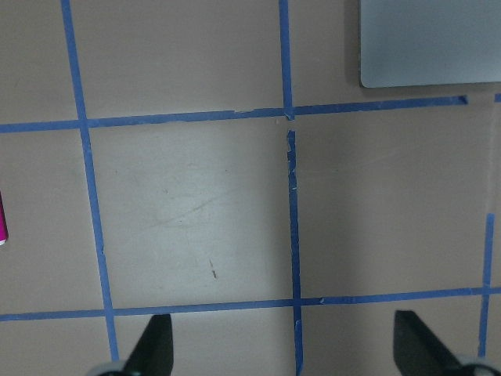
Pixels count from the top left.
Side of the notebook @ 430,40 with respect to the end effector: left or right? right
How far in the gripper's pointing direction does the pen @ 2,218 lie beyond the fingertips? approx. 27.8 centimetres
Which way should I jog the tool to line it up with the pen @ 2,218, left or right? left
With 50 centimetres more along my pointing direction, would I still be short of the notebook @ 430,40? no
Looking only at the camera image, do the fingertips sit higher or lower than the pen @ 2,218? lower
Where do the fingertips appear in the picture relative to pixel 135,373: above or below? above
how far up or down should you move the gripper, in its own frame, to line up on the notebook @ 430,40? up by 19.3 centimetres
